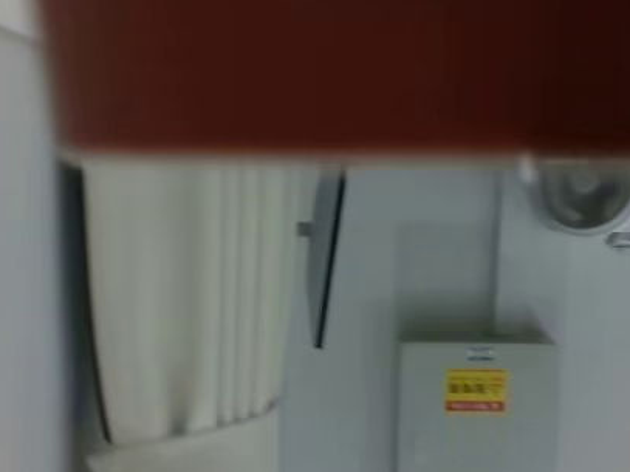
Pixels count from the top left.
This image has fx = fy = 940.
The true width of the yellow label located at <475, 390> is 19 cm.
